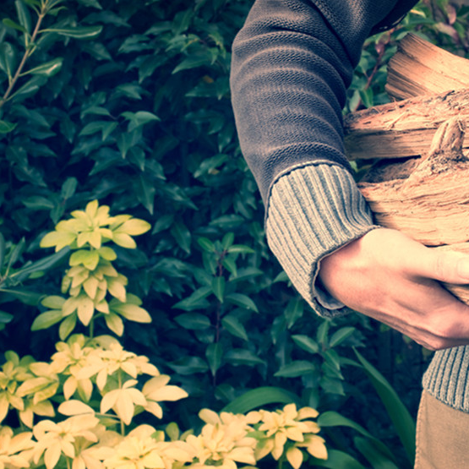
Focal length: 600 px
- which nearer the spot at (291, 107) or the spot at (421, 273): the spot at (421, 273)
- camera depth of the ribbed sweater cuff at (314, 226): 45.1 centimetres
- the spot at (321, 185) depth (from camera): 45.7 centimetres
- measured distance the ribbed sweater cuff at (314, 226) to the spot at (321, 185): 3.2 centimetres
